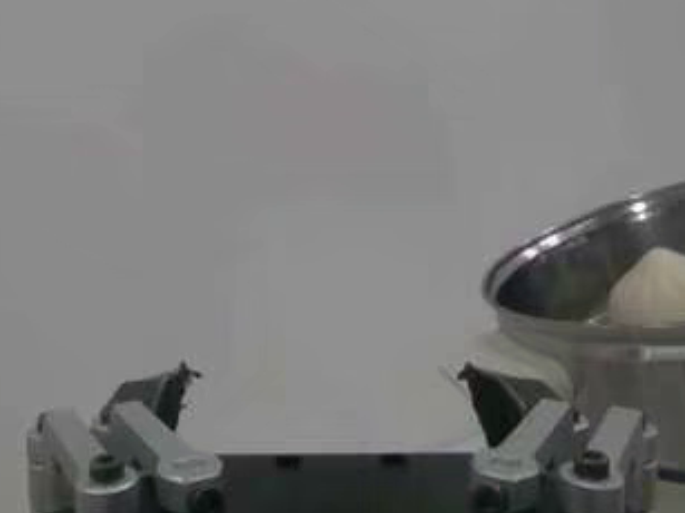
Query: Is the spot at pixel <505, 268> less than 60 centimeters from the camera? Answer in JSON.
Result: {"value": true}
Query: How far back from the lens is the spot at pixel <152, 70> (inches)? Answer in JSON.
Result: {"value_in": 24.7}
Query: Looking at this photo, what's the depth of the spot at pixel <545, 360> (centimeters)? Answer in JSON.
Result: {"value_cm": 36.0}
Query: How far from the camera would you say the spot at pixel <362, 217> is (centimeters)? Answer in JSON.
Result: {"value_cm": 68.5}
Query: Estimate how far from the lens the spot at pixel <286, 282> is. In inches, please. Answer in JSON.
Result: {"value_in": 26.9}
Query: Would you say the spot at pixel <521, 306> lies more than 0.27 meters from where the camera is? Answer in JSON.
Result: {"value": true}
